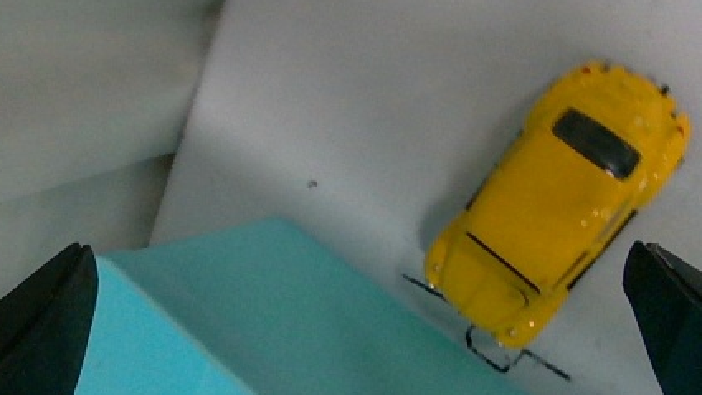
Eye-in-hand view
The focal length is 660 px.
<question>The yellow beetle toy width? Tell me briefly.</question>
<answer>Best guess: 4.1 centimeters.</answer>
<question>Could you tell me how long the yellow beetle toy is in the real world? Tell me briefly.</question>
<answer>close to 10.2 centimeters</answer>
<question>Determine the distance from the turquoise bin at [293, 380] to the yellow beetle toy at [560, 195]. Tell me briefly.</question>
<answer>Just about 9.9 centimeters.</answer>
